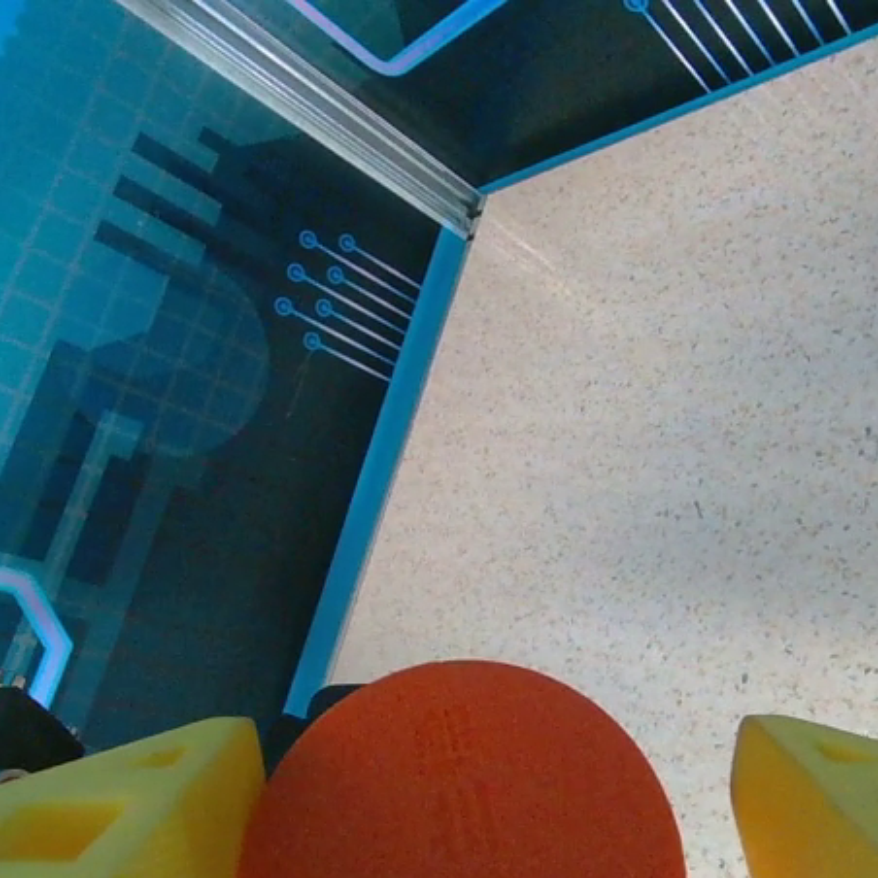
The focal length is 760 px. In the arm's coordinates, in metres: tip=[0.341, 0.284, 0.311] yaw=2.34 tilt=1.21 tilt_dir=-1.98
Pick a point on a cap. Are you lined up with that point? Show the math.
Cap: at (463, 797)
Spot straight below the gripper: (495, 756)
Offset right in the picture ≈ 0.000 m
Offset up in the picture ≈ -0.006 m
Picture right, in the arm's axes = (cos(yaw), sin(yaw)) = (cos(2.34), sin(2.34)) = (-0.696, 0.718)
Picture up, in the arm's axes = (-sin(yaw), cos(yaw)) = (-0.718, -0.696)
Move = offset right × picture right + offset up × picture up = 0.000 × (-0.696, 0.718) + (-0.006) × (-0.718, -0.696) = (0.004, 0.004) m
Goal = tip + move = (0.341, 0.284) + (0.004, 0.004) = (0.345, 0.288) m
Distance to move = √(0.004² + 0.004²) = 0.006 m
Lined up (within 0.02 m)? 0.006 < 0.02, so yes
